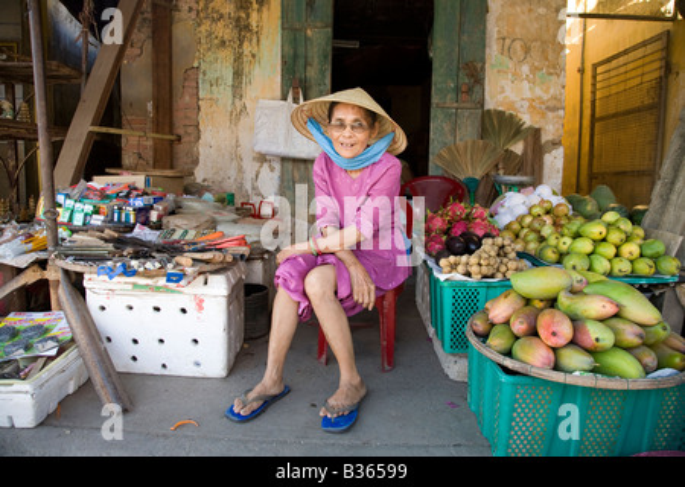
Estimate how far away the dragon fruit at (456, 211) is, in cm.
300.2
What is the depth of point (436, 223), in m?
2.979
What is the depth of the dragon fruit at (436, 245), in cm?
287.3
